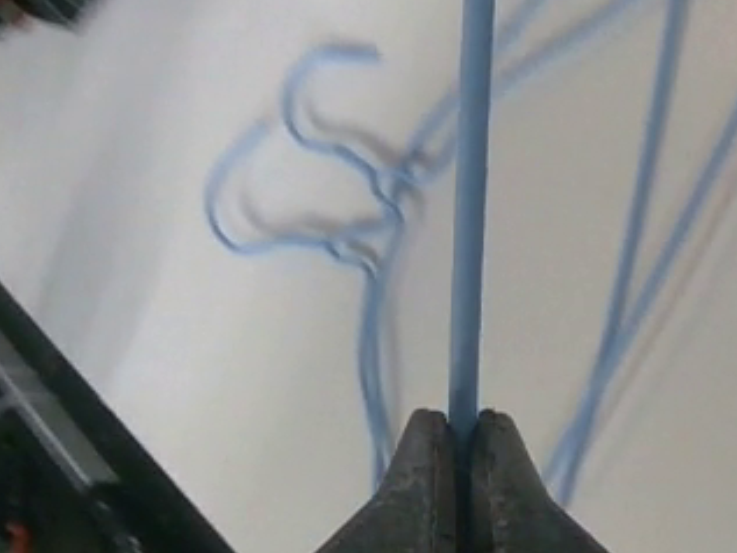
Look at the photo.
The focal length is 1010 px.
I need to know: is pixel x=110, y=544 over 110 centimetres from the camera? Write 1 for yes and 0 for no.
0
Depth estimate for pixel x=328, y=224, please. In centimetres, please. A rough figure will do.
The range from the camera to pixel x=328, y=224 is 47 centimetres.
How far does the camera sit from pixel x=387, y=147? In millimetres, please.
Looking through the camera, pixel x=387, y=147 is about 449 millimetres away.
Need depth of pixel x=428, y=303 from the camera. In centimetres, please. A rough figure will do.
In this image, the depth of pixel x=428, y=303 is roughly 42 centimetres.
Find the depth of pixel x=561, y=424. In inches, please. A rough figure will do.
Relative to the camera, pixel x=561, y=424 sits at a depth of 15 inches.
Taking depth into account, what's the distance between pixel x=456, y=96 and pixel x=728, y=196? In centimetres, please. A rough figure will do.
The distance separating pixel x=456, y=96 and pixel x=728, y=196 is roughly 13 centimetres.
